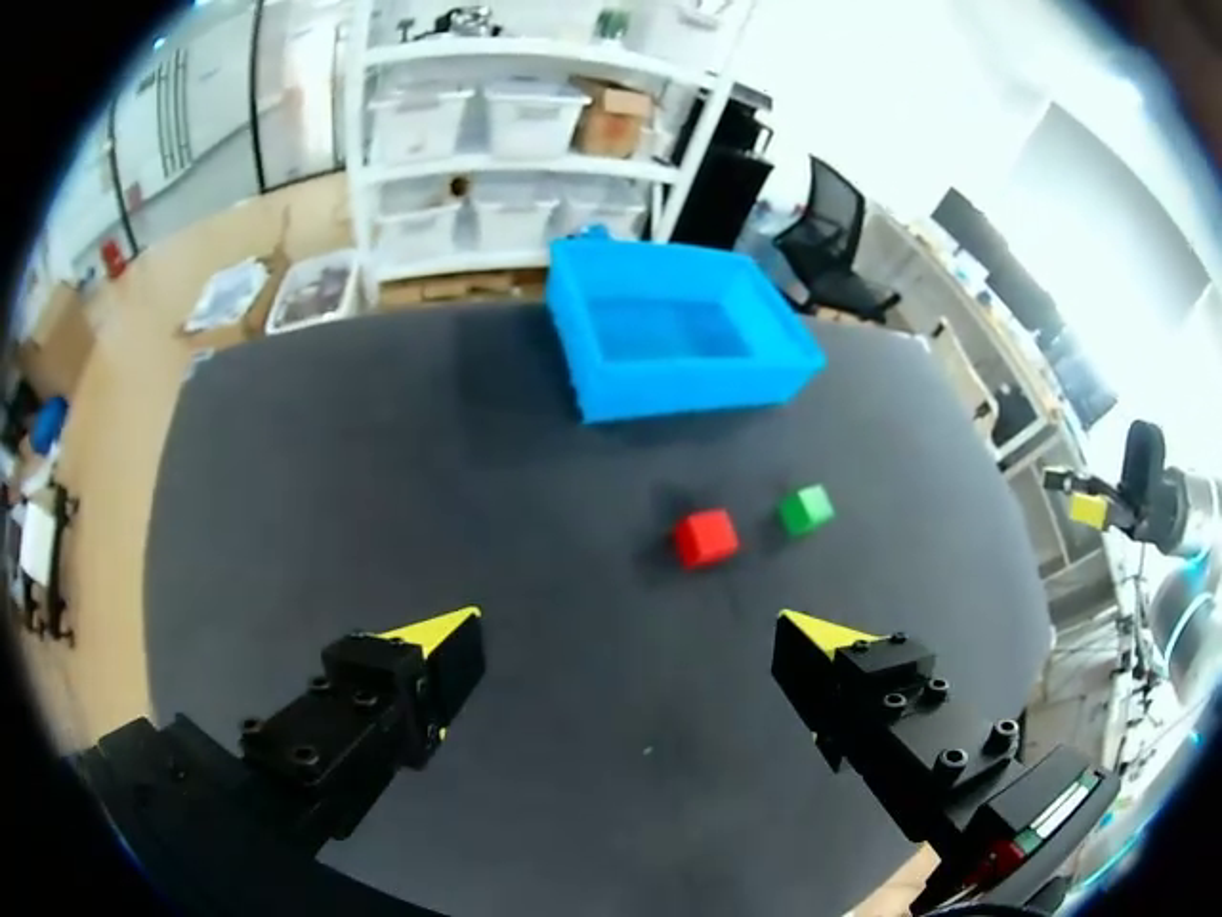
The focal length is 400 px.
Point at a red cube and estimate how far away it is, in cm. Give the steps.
Location: (705, 537)
Edges: (675, 546), (736, 530)
Span in pixels = sqrt((736 - 675)^2 + (546 - 530)^2) = 63 px
Physical span ≈ 4.4 cm
Depth = focal length * physical span / span in pixels = 400 * 4.4 / 63 = 27.9 cm
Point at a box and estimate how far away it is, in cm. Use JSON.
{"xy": [673, 344], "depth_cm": 39.0}
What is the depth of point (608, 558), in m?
0.268
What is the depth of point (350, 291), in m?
1.005
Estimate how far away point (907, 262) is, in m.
2.279
